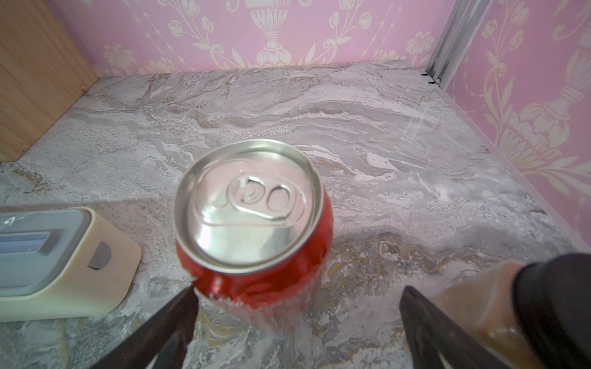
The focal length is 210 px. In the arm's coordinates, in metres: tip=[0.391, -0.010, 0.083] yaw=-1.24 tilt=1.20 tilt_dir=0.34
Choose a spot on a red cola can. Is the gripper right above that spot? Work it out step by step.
Red cola can: pixel (253, 210)
Where the gripper would land: (297, 298)
Offset right in the image ≈ -0.014 m
Offset up in the image ≈ 0.012 m
Image right, in the arm's axes = (cos(yaw), sin(yaw)) = (cos(-1.24), sin(-1.24)) = (0.325, -0.946)
Image up, in the arm's axes = (-sin(yaw), cos(yaw)) = (0.946, 0.325)
Move = offset right × image right + offset up × image up = -0.014 × (0.325, -0.946) + 0.012 × (0.946, 0.325) = (0.007, 0.017) m
New position = tip + move = (0.391, -0.010) + (0.007, 0.017) = (0.398, 0.007) m
Distance to move = √(0.007² + 0.017²) = 0.018 m
Lined up (within 0.02 m)? 0.018 < 0.02, so yes
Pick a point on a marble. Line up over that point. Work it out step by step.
Marble: pixel (436, 213)
Where the gripper would land: (297, 298)
Offset right in the image ≈ 0.134 m
Offset up in the image ≈ 0.087 m
Image right, in the arm's axes = (cos(yaw), sin(yaw)) = (cos(-1.24), sin(-1.24)) = (0.325, -0.946)
Image up, in the arm's axes = (-sin(yaw), cos(yaw)) = (0.946, 0.325)
Move = offset right × image right + offset up × image up = 0.134 × (0.325, -0.946) + 0.087 × (0.946, 0.325) = (0.126, -0.098) m
New position = tip + move = (0.391, -0.010) + (0.126, -0.098) = (0.517, -0.108) m
Distance to move = √(0.126² + (-0.098)²) = 0.160 m
Already lined up (within 0.02 m)? 0.160 ≥ 0.02, so no
